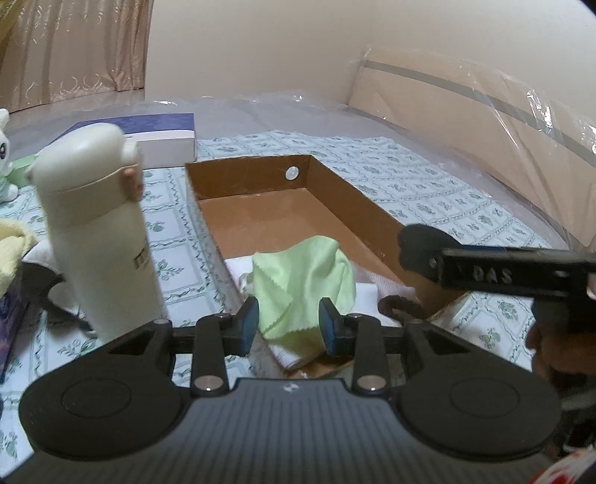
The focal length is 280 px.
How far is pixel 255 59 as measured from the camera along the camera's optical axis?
3.951ft

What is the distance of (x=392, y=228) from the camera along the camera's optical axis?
32.7cm

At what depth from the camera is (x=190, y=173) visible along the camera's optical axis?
371 millimetres

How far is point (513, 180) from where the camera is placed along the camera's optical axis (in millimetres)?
867

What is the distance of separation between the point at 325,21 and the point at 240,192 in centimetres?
140.9

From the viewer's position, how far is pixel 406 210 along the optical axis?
1.648 ft

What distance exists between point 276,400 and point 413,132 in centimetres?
146.5

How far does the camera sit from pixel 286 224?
15.46 inches

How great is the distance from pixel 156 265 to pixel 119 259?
0.542 feet

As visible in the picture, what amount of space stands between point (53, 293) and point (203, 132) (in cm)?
60.9

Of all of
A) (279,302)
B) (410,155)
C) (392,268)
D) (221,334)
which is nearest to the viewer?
(221,334)

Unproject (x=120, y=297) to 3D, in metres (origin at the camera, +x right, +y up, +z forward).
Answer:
(-0.105, -0.038, 0.146)

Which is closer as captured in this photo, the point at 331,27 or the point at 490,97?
the point at 490,97

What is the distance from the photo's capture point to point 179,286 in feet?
0.892

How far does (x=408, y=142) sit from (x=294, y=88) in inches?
28.68

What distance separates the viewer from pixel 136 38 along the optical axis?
1263mm

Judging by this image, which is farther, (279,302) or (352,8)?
(352,8)

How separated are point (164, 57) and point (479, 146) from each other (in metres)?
1.472

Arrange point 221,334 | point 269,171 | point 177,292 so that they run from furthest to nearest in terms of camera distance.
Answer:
point 269,171
point 177,292
point 221,334

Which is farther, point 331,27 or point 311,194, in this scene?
point 331,27

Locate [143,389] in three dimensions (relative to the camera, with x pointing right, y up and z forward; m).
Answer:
(-0.035, -0.037, 0.052)

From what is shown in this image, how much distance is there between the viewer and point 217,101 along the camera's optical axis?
1.087 meters

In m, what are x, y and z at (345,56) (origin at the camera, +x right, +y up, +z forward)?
(0.329, 1.085, 1.411)
